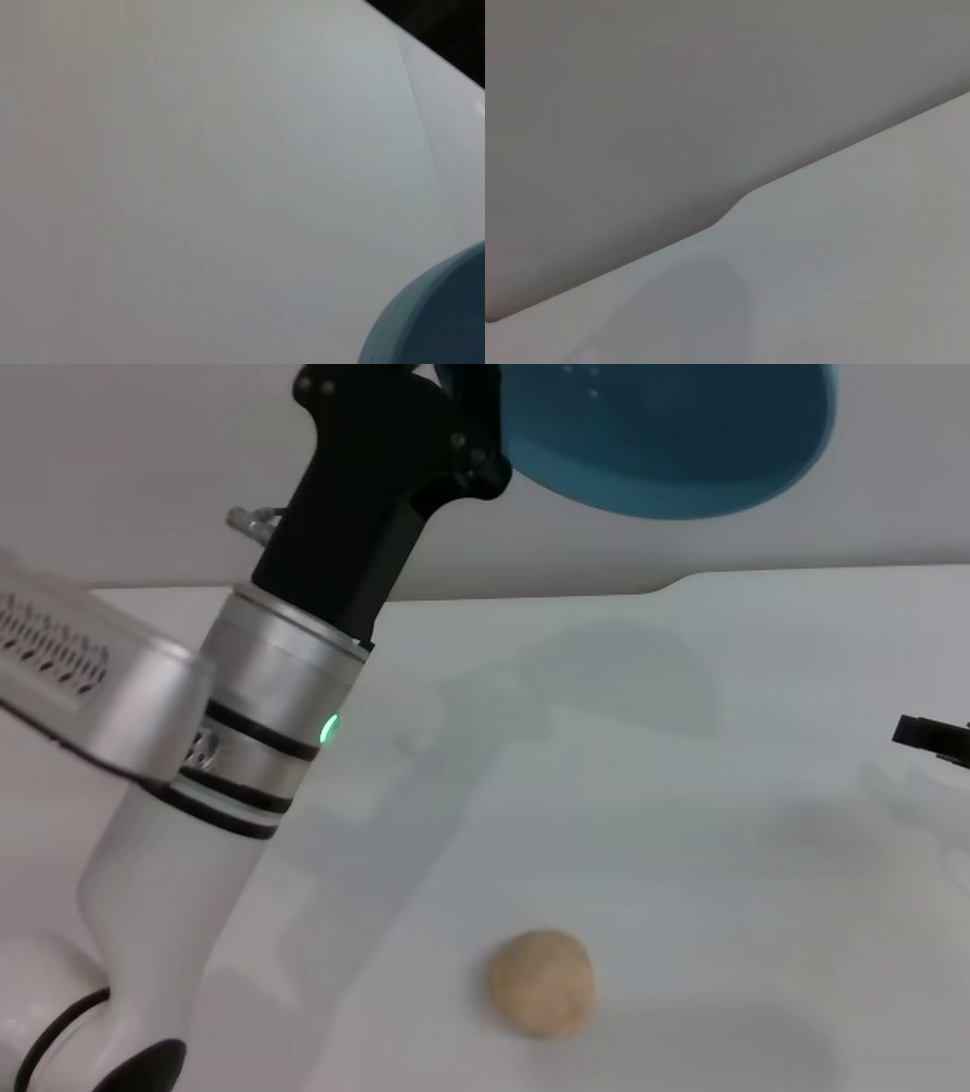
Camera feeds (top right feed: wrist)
> Check whether the notch at (735,207) lies at a greater depth than pixel (682,81). Return a boolean.
true
> Check whether pixel (603,177) lies at a greater depth than pixel (789,338). Return a boolean.
true
> Check whether pixel (505,47) lies at a greater depth than pixel (884,346). Return a boolean.
true
> Guess how far pixel (597,80) is from the lens.
about 38.3 cm
> How far is it from pixel (745,262) over to the notch at (735,207)?
about 7.2 cm
> How far from the camera would you say pixel (745,262) is?
about 42.8 cm
> how far pixel (603,177) from pixel (884,346)
about 29.6 cm
> what's the real distance pixel (505,47) to pixel (682,81)
about 13.7 cm
